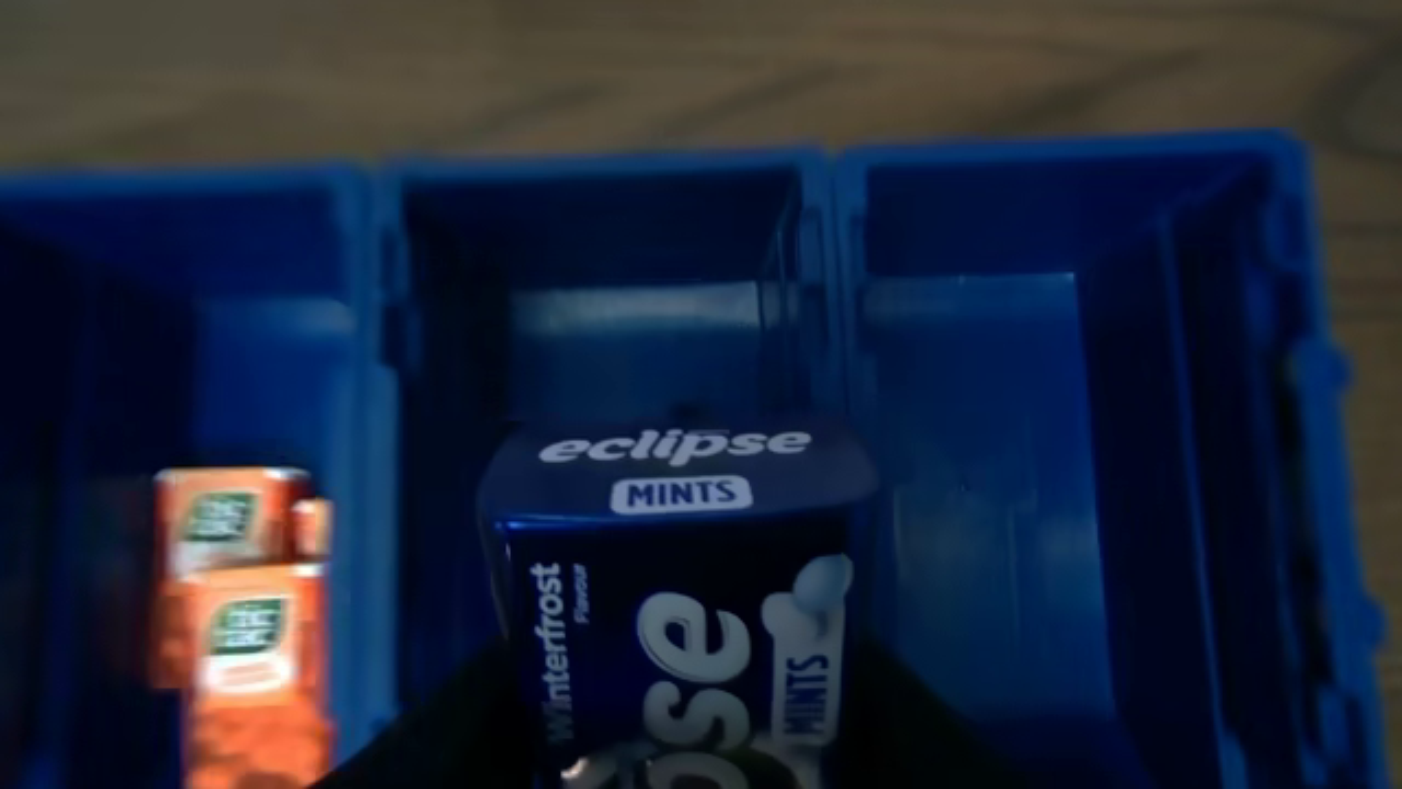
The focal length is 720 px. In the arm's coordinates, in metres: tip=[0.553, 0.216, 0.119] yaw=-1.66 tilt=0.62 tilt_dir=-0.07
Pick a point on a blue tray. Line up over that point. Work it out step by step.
Blue tray: at (1039, 299)
Going straight down, the gripper lands at: (699, 621)
Gap right in the picture ~ 0.105 m
Gap up in the picture ~ 0.082 m
Picture right, in the arm's axes = (cos(yaw), sin(yaw)) = (cos(-1.66), sin(-1.66)) = (-0.089, -0.996)
Picture up, in the arm's axes = (-sin(yaw), cos(yaw)) = (0.996, -0.089)
Move = gap right * picture right + gap up * picture up = 0.105 * (-0.089, -0.996) + 0.082 * (0.996, -0.089) = (0.072, -0.112) m
Goal = tip + move = (0.553, 0.216) + (0.072, -0.112) = (0.625, 0.104) m
Distance to move = sqrt(0.072**2 + (-0.112)**2) = 0.133 m
Lined up before the move (within 0.02 m)? 0.133 >= 0.02, so no
